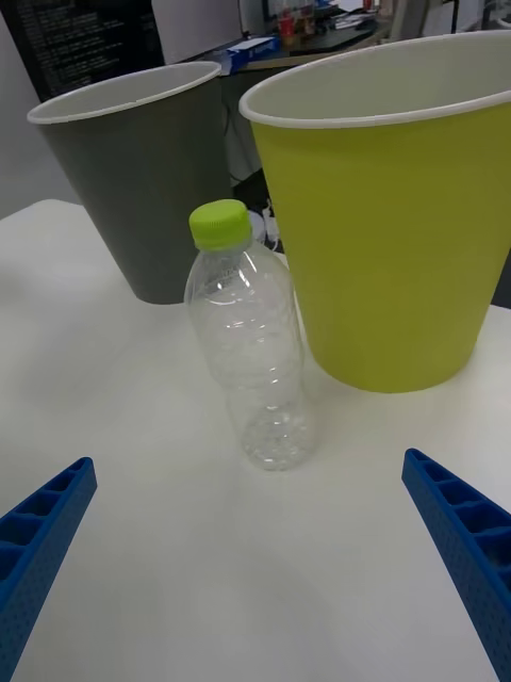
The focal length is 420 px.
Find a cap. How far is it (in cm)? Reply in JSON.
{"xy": [220, 225], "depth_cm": 20.9}
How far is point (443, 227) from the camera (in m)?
0.244
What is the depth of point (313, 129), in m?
0.221
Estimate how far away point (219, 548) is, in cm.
29.1
